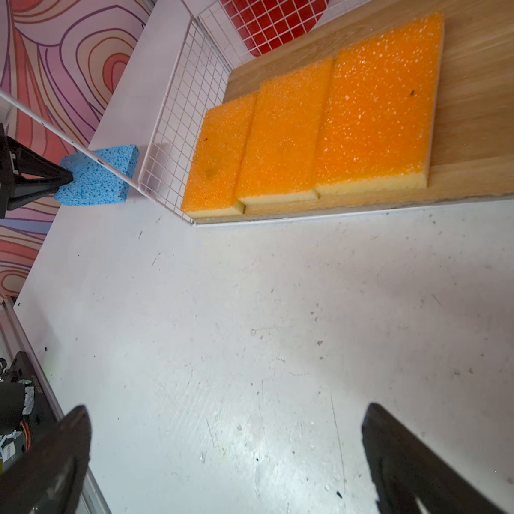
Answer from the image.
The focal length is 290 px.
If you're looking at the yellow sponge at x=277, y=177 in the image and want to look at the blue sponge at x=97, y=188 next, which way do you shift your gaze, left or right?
left
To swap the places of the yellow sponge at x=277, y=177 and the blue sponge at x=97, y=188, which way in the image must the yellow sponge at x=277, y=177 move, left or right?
left
